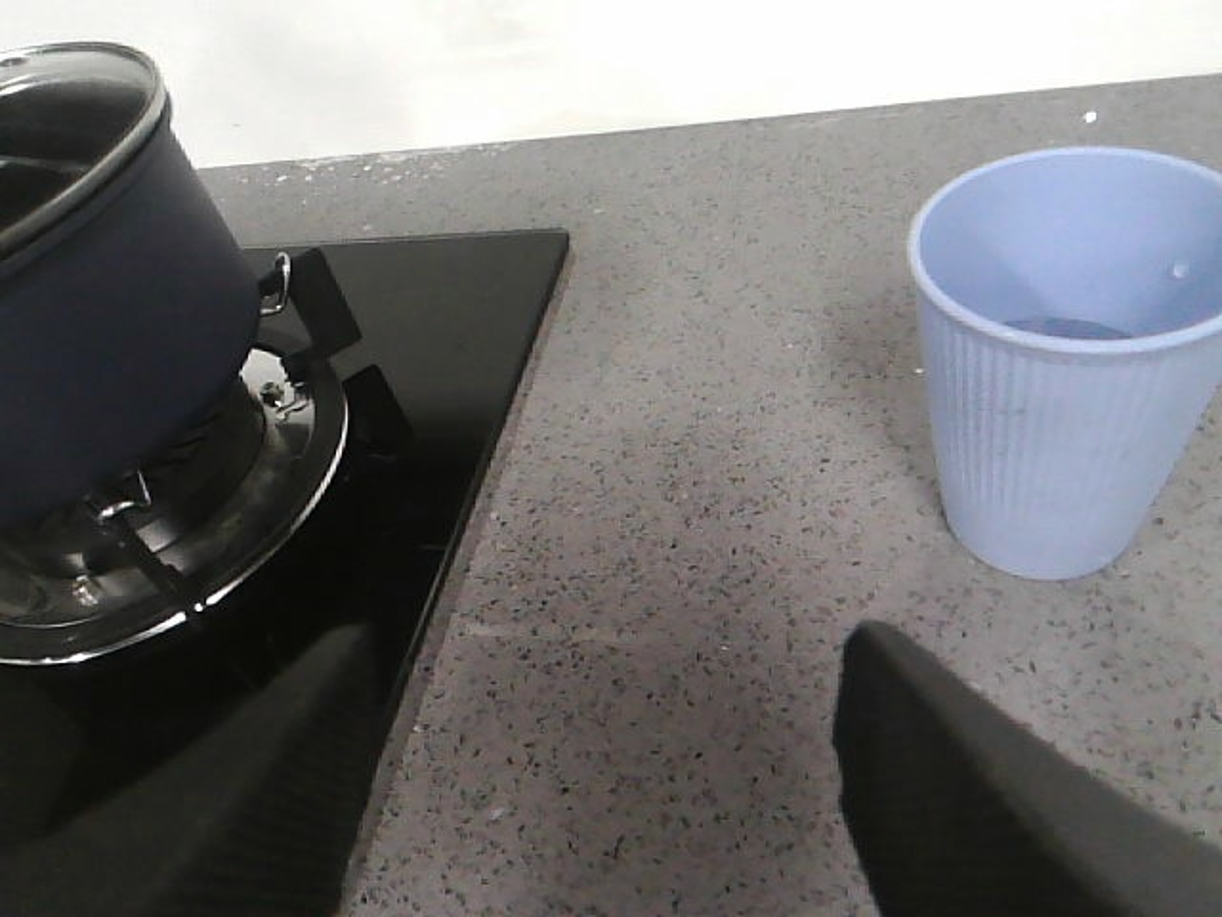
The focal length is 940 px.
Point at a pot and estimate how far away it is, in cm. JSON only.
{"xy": [128, 291], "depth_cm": 28.4}
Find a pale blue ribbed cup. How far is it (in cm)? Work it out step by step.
Position in the image: (1066, 266)
Endpoints: (1065, 149), (1065, 577)
Size in pixels = 577 - 149 = 428 px
Physical size ≈ 12.3 cm
Distance = focal length · physical size / size in pixels = 940 · 12.3 / 428 = 27.0 cm
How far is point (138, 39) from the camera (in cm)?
54.4
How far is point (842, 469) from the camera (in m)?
0.336
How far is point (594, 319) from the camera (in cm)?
42.4
